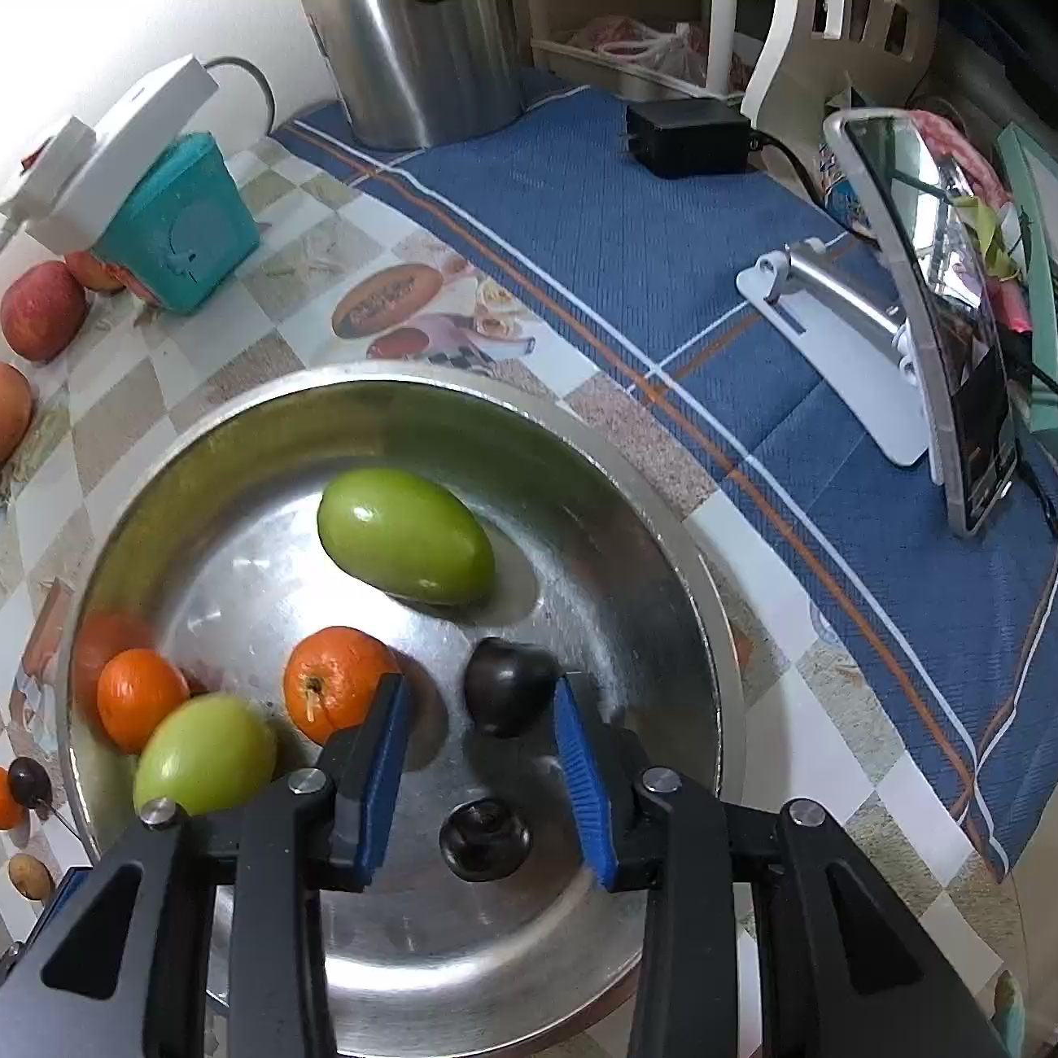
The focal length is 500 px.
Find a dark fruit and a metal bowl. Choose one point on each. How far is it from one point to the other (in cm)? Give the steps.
Dark fruit: at (509, 681), depth: about 12.7 cm
Metal bowl: at (437, 964), depth: about 12.5 cm
Difference in the image plane: about 10.4 cm
Depth difference = 12.7 - 12.5 = 0.2 cm
Distance = sqrt(difference in the image plane^2 + depth difference^2) = sqrt(10.4^2 + 0.2^2) = 10.4 cm
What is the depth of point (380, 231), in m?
0.209
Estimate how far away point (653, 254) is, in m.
0.185
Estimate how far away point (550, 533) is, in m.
0.152
